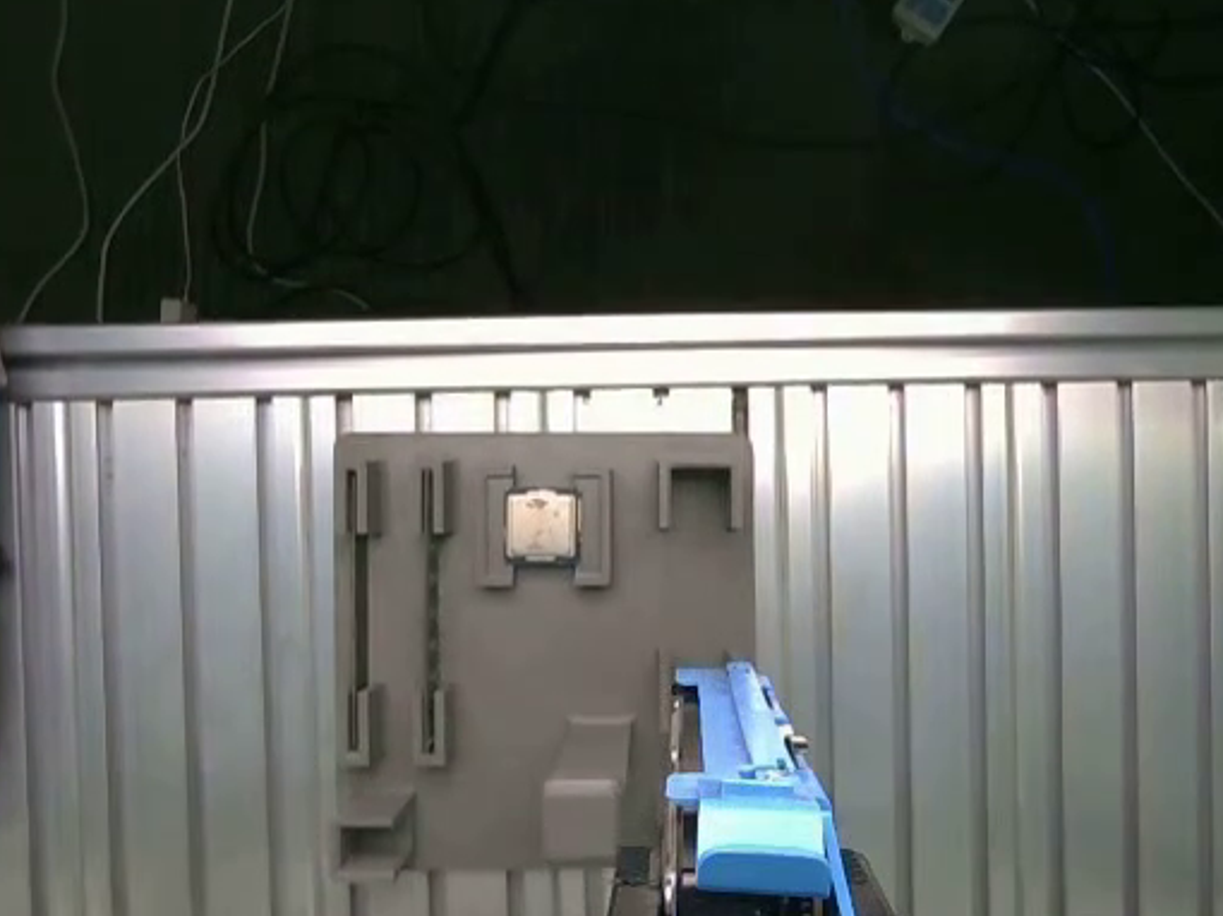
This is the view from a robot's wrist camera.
(1) In image coordinates, is the small square chip located right or left of the disk?
Solution: left
(2) Using the disk as the baseline, is the small square chip closer to the camera or farther from it?
Solution: farther
(3) If the grey fixture plate at 480,756 stays put, which way does the disk go to reach it, right or left?
Solution: left
(4) Regarding the picture, is the disk down or up from the small square chip?
Solution: down
(5) The small square chip narrower than 80 millimetres?
Solution: yes
(6) The disk is fixed. To meet it, should the grey fixture plate at 480,756 go farther from the camera or closer to the camera? Reply with one of those two words.
Solution: closer
(7) Picture-wise, is the small square chip up or down from the grey fixture plate at 480,756?
Solution: up
